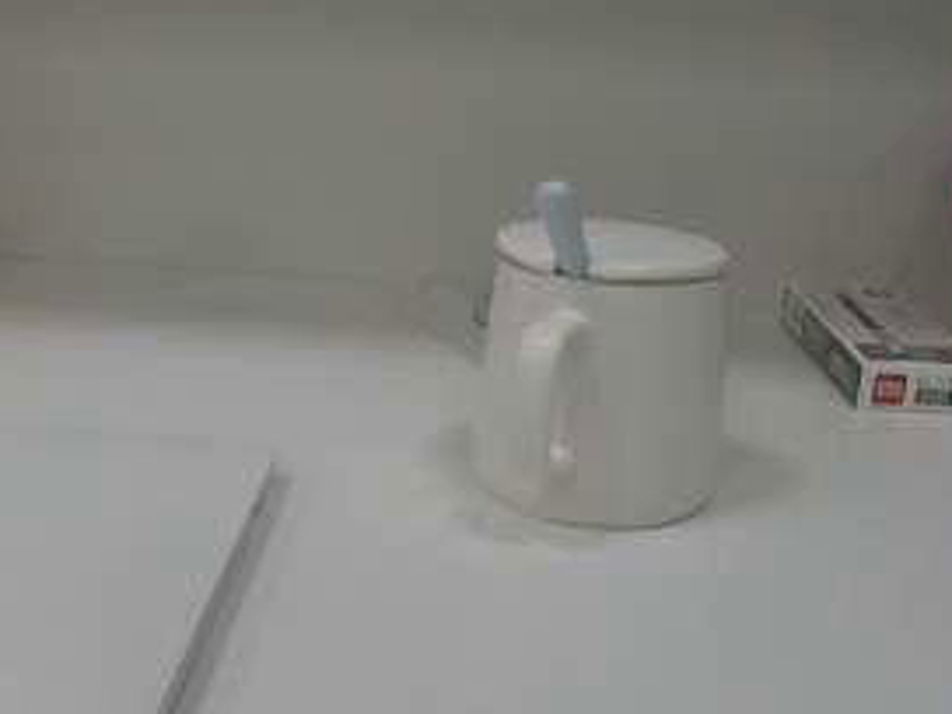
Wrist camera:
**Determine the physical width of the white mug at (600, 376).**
8.1 cm

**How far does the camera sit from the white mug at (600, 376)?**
47.3 cm

